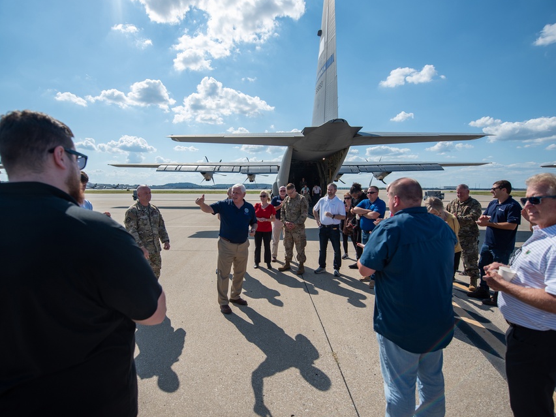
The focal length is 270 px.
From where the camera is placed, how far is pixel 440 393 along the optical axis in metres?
2.08

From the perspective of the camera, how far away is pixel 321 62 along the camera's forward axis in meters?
11.8

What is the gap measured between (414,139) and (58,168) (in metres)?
10.6

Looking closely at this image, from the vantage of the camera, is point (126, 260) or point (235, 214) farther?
point (235, 214)

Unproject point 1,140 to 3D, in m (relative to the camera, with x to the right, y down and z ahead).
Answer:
(-1.21, -0.30, 1.09)

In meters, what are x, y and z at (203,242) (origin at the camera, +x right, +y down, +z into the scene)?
(-2.51, 1.15, 8.79)

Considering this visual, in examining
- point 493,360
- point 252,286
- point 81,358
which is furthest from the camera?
point 252,286

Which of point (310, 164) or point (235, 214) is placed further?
point (310, 164)

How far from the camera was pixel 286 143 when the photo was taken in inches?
435

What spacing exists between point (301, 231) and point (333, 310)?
7.17 feet

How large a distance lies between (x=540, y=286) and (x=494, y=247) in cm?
351

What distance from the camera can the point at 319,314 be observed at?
4.09 metres

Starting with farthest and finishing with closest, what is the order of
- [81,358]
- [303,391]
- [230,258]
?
[230,258] → [303,391] → [81,358]

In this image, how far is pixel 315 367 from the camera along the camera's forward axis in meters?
2.90

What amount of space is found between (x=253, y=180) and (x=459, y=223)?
1820cm

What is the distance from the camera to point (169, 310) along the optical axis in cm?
405

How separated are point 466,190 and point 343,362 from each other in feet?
13.6

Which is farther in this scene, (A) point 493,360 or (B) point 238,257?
(B) point 238,257

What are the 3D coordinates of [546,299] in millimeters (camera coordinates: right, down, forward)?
(1651, 561, 1734)

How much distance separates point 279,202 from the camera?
8.10 m

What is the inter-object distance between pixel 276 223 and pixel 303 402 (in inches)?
198

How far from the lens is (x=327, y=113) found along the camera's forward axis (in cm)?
1085

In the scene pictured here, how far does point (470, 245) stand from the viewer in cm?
529
